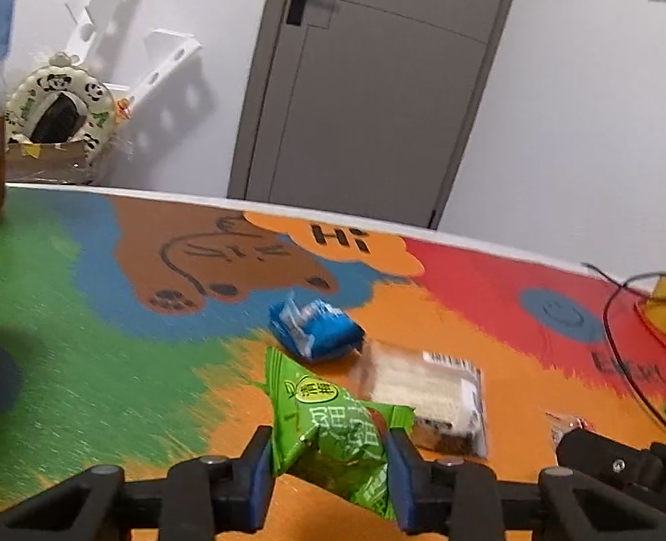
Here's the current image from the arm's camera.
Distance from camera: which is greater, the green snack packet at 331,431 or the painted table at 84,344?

The painted table

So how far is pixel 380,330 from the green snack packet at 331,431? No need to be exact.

19 cm

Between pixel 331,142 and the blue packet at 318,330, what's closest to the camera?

The blue packet at 318,330

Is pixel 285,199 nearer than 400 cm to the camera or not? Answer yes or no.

Yes

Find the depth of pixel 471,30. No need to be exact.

167 cm

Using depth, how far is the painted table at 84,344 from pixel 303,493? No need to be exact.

14 cm

